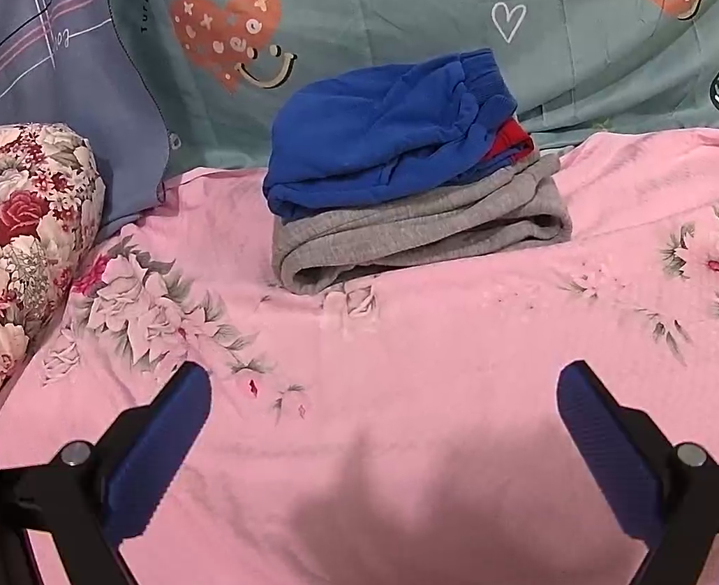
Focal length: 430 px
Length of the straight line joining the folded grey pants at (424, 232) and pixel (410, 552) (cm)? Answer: I get 21 centimetres.
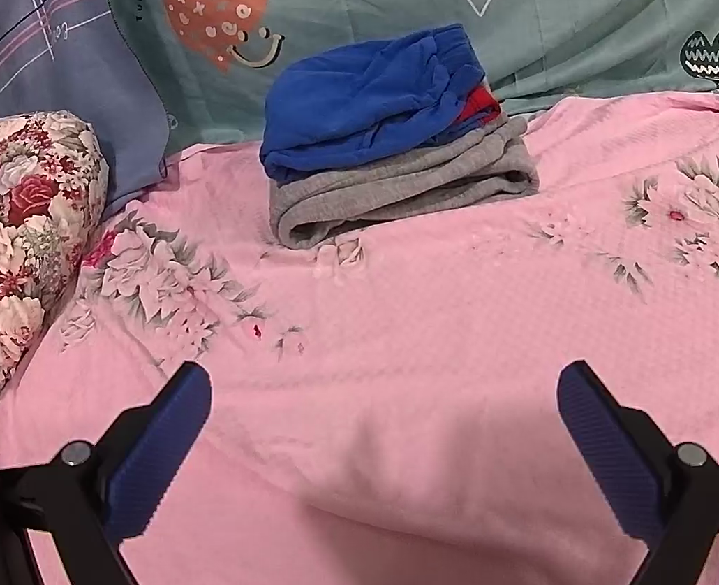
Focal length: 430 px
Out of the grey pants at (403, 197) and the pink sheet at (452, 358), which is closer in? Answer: Closer: the pink sheet
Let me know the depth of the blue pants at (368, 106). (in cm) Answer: I'd estimate 33 centimetres.
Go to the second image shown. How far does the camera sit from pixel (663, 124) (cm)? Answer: Depth: 39 centimetres.
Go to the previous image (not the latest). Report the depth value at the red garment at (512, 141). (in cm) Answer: Depth: 29 centimetres.
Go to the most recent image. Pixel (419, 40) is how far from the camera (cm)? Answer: 35 centimetres or so.
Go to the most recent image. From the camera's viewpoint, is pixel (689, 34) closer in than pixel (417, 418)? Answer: no
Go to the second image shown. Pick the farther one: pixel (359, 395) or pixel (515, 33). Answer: Pixel (515, 33) is farther.
